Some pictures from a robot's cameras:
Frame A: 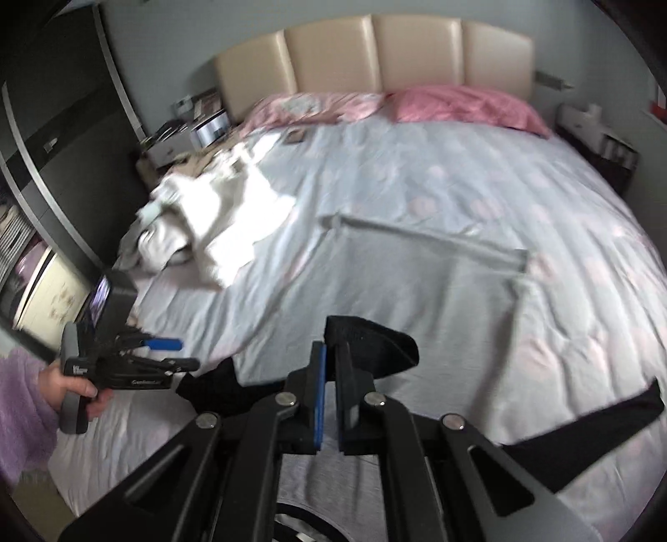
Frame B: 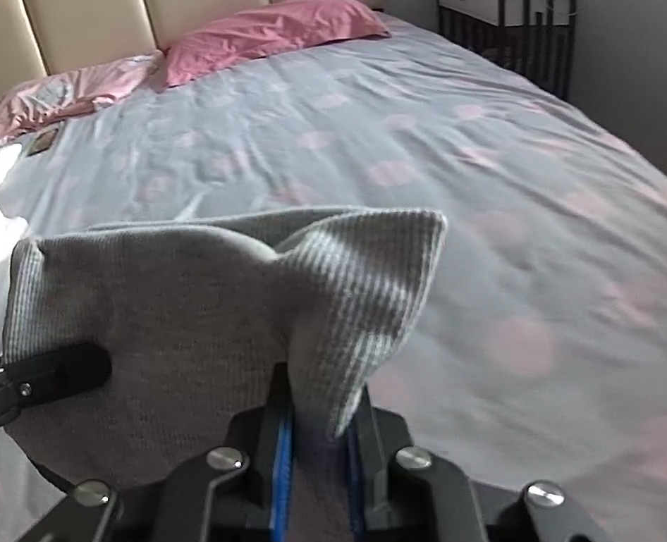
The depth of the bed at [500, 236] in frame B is 19.5 inches.
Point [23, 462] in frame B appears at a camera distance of 13.7 inches.
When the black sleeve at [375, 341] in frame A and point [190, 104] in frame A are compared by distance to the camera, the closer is the black sleeve at [375, 341] in frame A.
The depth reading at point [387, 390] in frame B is 14.8 inches.
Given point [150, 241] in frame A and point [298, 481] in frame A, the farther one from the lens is point [150, 241] in frame A.
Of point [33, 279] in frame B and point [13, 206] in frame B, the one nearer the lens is point [33, 279] in frame B.
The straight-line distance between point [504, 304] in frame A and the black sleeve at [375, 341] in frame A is 10.9 inches.
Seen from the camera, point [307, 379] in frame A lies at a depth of 3.7 inches.
